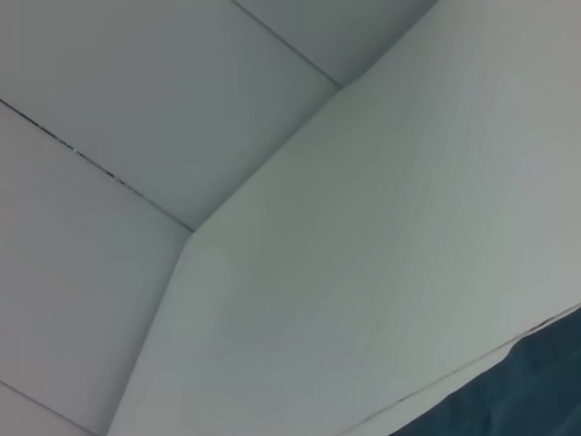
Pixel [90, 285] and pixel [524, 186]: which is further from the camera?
pixel [90, 285]
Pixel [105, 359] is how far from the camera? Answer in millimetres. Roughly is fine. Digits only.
1190
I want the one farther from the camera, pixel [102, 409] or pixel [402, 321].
pixel [102, 409]
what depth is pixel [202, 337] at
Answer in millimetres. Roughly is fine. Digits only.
987
